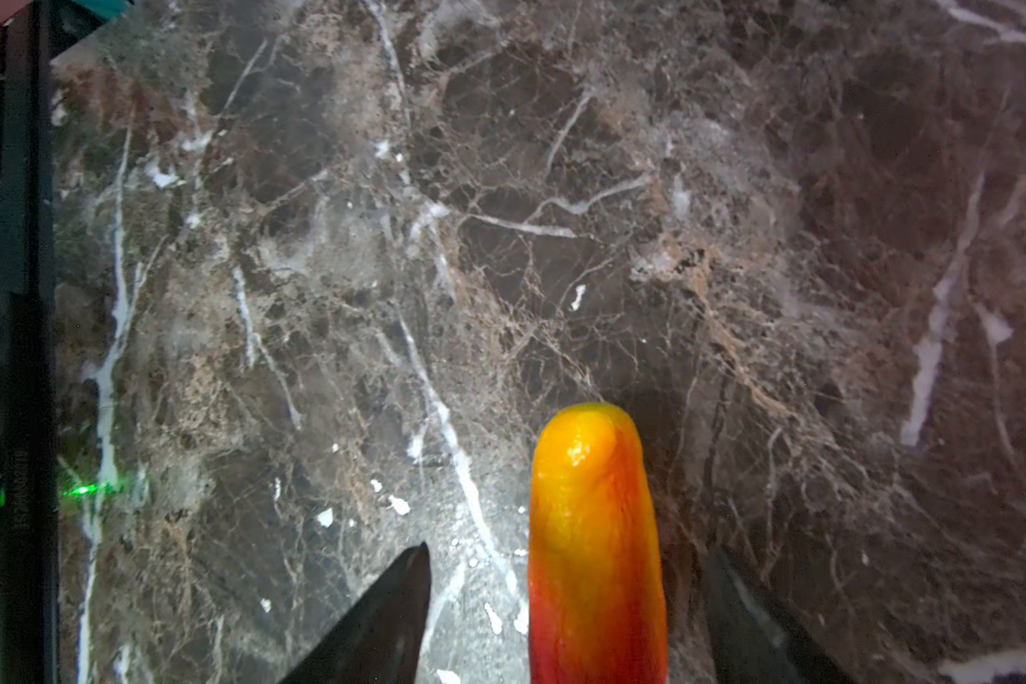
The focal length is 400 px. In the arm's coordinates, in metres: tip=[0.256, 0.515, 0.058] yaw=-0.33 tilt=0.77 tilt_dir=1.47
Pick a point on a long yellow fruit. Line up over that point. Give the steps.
Long yellow fruit: pixel (597, 611)
Where the gripper would land: (563, 559)
Error right in the picture: about 0.008 m
Error up in the picture: about -0.011 m
Picture right, in the arm's axes = (cos(yaw), sin(yaw)) = (cos(-0.33), sin(-0.33)) = (0.946, -0.324)
Picture up, in the arm's axes = (-sin(yaw), cos(yaw)) = (0.324, 0.946)
Move = error right * picture right + error up * picture up = 0.008 * (0.946, -0.324) + (-0.011) * (0.324, 0.946) = (0.004, -0.013) m
New position = tip + move = (0.256, 0.515) + (0.004, -0.013) = (0.260, 0.502) m
Length of the move = sqrt(0.004^2 + (-0.013)^2) = 0.014 m
Lined up before moving (within 0.02 m)? 0.014 < 0.02, so yes
